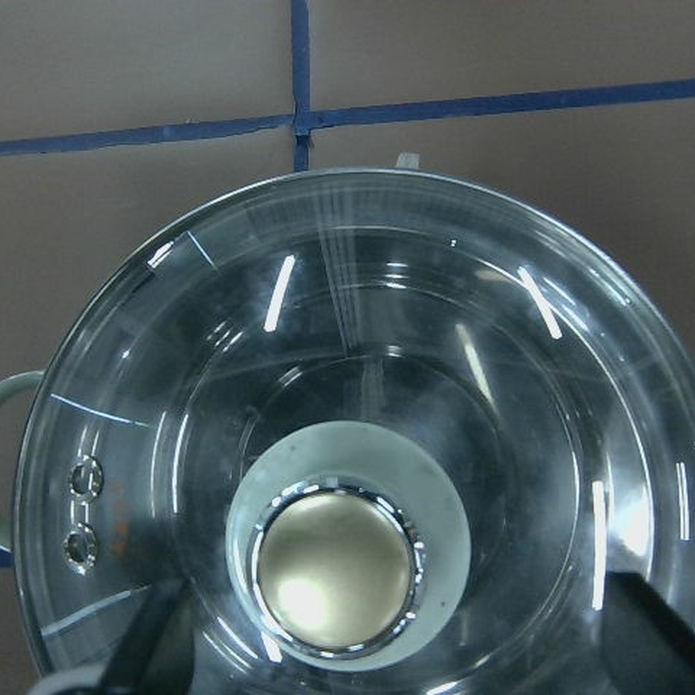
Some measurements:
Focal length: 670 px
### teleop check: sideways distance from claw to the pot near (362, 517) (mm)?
Left: 7 mm.

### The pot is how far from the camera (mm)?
161 mm.

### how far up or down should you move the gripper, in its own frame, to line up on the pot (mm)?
Up: 18 mm.

